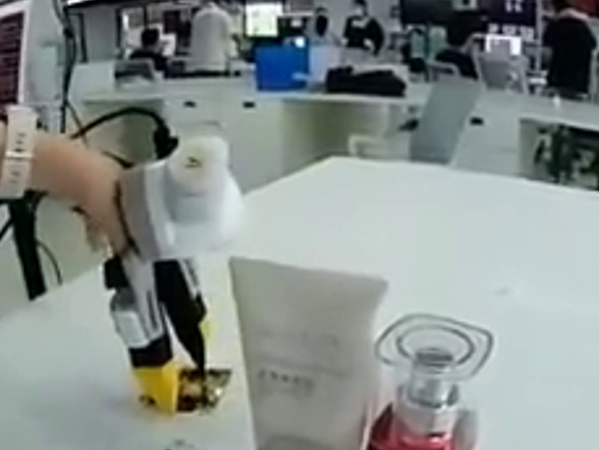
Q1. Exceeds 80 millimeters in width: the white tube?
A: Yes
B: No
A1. B

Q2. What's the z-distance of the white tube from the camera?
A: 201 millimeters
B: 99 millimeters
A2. A

